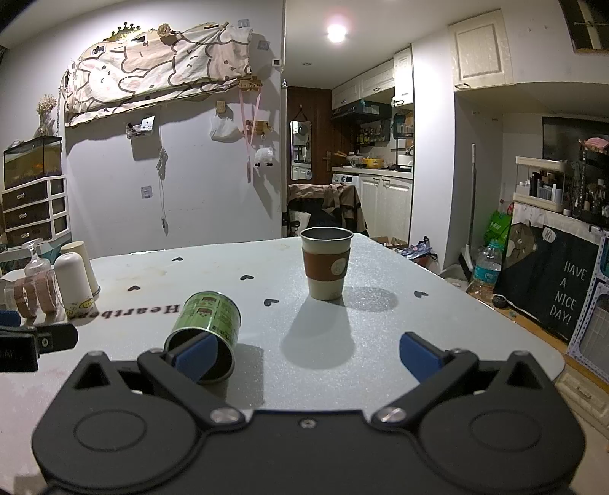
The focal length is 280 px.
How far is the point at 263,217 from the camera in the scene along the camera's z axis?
136.8 centimetres

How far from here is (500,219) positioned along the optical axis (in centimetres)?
158.8

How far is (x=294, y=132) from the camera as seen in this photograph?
331.1 centimetres

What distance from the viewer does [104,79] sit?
84.9 centimetres

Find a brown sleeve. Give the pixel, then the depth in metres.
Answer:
(326, 269), 0.426 metres

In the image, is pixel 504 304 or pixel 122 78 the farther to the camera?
pixel 504 304

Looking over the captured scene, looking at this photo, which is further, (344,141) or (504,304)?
(344,141)

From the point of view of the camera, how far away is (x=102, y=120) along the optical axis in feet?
3.088

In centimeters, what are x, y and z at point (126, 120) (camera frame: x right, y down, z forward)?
(-86.4, -67.4, 99.2)

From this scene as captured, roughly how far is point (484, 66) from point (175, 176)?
1.745 metres

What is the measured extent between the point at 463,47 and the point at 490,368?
1.907m

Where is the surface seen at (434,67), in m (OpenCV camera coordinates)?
(0.838, -1.327, 1.435)

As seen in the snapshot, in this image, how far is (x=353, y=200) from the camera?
5.107 ft

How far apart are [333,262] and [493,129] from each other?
1925mm

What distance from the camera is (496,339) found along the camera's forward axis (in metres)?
0.325

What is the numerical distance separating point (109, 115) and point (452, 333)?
149.6 centimetres

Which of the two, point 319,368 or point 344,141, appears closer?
point 319,368

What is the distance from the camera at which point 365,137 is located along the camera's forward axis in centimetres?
329.9
